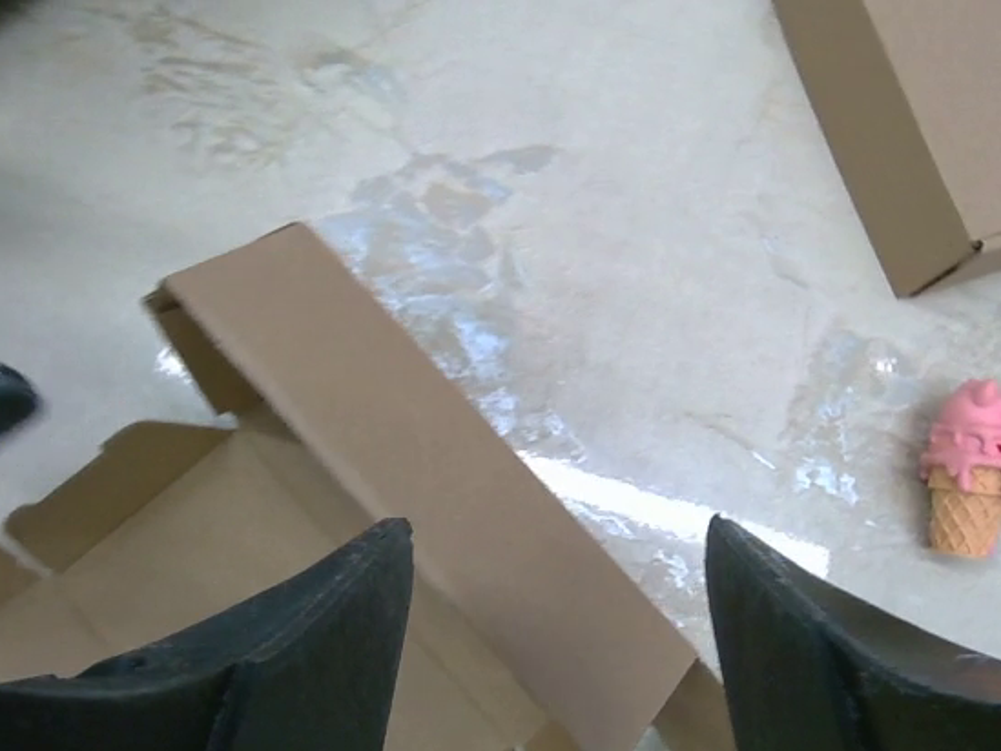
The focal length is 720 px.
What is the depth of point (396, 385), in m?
0.204
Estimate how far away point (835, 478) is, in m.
0.310
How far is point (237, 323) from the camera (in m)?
0.191
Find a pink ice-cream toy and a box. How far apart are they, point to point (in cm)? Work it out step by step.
Pink ice-cream toy: at (972, 465), depth ≈ 27.8 cm
Box: at (976, 123), depth ≈ 28.6 cm
Gap in the image plane ≈ 13.8 cm
Depth gap = 28.6 - 27.8 = 0.8 cm
Distance = √(gap in the image plane² + depth gap²) = √(13.8² + 0.8²) = 13.8 cm
